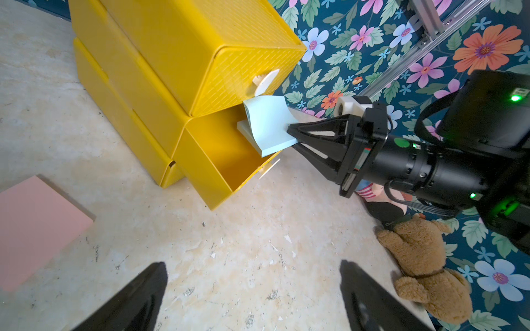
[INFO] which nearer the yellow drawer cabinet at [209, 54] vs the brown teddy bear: the yellow drawer cabinet
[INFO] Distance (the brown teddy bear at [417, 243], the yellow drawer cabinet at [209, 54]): 69 cm
